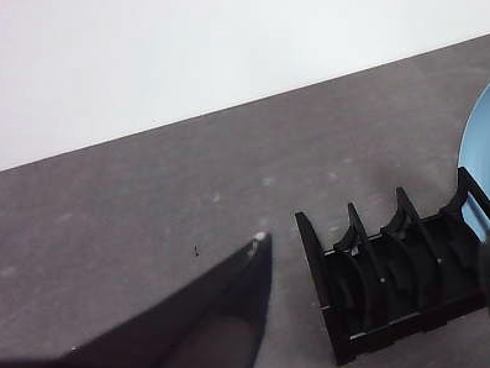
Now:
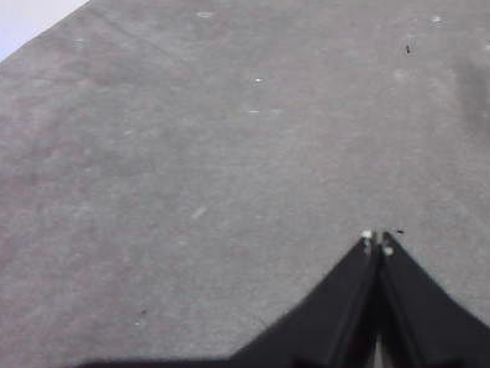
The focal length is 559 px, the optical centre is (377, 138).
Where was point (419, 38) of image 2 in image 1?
[204, 232]
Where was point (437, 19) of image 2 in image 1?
[217, 196]
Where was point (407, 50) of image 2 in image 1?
[196, 252]
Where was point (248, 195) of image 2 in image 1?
out of view
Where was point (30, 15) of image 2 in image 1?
out of view
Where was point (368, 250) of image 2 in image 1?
on the gripper
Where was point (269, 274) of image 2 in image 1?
out of view
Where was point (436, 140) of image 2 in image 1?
hidden
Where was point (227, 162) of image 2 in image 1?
out of view
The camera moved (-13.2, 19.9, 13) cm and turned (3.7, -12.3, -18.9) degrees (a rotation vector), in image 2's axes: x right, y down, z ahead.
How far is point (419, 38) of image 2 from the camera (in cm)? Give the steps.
Match in image 1: (204, 232)
Lens distortion: small
With the camera's turn undone = (204, 232) rotated by (-3.7, 12.3, 18.9) degrees = (300, 224)
Disparity in y = 224 − 38 = 186 px
Pixels from centre = 224 − 138 = 86 px
Depth = (focal length × move down − pixels from centre × move ahead) ÷ disparity = (559 × 19.9 − 86 × 13) ÷ 186 = (11124.1 − 1118) ÷ 186 = 10006.1 ÷ 186 = 53.8 cm
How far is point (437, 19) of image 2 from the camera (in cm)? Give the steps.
Match in image 1: (217, 196)
Lens distortion: small
With the camera's turn undone = (217, 196) rotated by (-3.7, 12.3, 18.9) degrees = (323, 195)
Disparity in y = 195 − 19 = 176 px
Pixels from centre = 195 − 138 = 57 px
Depth = (focal length × move down − pixels from centre × move ahead) ÷ disparity = (559 × 19.9 − 57 × 13) ÷ 176 = (11124.1 − 741) ÷ 176 = 10383.1 ÷ 176 = 59.0 cm
